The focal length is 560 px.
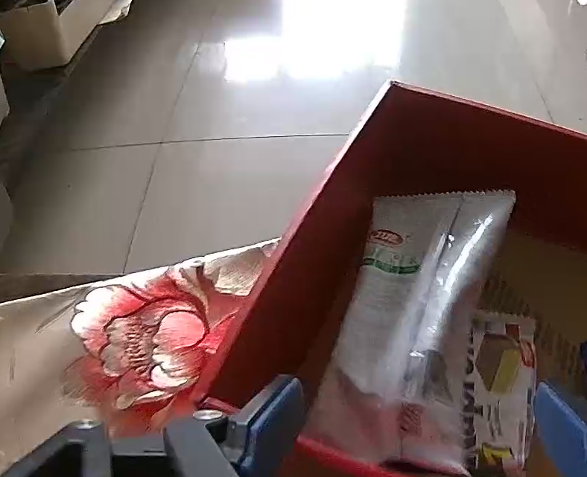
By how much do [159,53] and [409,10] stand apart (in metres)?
0.47

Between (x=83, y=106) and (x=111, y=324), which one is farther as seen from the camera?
(x=83, y=106)

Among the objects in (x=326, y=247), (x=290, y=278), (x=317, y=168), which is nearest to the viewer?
(x=290, y=278)

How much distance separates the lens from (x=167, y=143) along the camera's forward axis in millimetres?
767

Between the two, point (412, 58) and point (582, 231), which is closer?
point (582, 231)

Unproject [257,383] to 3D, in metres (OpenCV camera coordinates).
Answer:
(-0.014, 0.052, 0.197)

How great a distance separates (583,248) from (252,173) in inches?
19.94

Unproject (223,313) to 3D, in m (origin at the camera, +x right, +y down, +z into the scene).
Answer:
(-0.034, 0.035, 0.264)

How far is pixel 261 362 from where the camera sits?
7.75 inches

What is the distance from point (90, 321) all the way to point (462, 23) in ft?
3.00

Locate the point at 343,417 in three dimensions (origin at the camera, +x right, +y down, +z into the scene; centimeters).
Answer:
(1.7, 6.4, 19.3)

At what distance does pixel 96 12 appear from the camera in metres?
0.75

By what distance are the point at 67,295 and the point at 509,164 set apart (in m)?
0.23

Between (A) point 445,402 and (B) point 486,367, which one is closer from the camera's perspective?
(A) point 445,402

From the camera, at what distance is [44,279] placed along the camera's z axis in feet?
1.03

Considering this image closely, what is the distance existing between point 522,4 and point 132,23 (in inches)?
31.06

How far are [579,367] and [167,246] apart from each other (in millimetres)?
509

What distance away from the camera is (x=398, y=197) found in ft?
0.93

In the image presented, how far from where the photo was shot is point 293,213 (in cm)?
66.5

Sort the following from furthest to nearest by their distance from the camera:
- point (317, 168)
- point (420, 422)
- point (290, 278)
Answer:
point (317, 168), point (290, 278), point (420, 422)

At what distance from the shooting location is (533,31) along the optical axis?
928 millimetres

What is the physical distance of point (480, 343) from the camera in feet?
0.72

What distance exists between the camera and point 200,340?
25.5 cm
